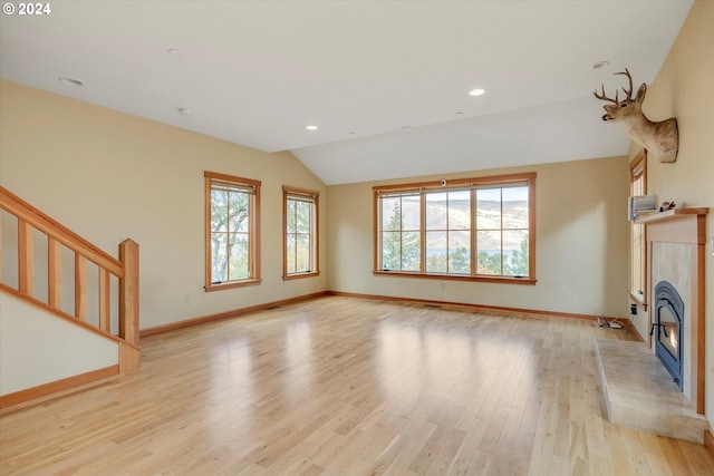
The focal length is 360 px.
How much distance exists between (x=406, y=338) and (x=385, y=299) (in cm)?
266

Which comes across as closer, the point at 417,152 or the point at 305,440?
the point at 305,440

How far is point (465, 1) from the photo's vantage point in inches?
88.7

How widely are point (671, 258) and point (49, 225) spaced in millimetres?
5032

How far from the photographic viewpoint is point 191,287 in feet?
16.8

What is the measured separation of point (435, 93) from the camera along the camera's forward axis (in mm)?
3725

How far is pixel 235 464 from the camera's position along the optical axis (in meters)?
2.01

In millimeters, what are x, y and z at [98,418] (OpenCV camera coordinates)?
(-1818, 1273, 2525)

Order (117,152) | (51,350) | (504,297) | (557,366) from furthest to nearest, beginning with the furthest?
(504,297) > (117,152) > (557,366) > (51,350)

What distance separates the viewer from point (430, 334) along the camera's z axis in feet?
15.3

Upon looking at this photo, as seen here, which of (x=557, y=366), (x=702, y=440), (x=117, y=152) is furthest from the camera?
(x=117, y=152)

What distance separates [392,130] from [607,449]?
424cm

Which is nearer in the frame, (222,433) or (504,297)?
(222,433)

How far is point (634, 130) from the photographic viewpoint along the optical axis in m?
2.87

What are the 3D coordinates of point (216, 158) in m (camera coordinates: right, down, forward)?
(-2.15, -1.22, 5.50)

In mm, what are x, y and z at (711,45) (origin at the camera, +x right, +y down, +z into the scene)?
(2052, -1118, 2078)

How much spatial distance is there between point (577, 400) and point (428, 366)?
4.12 ft

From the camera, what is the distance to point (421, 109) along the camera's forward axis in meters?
4.22

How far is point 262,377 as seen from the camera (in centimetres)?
325

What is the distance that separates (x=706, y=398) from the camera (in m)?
2.19

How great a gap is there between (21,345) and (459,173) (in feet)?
19.7

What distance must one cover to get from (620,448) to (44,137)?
18.4 feet
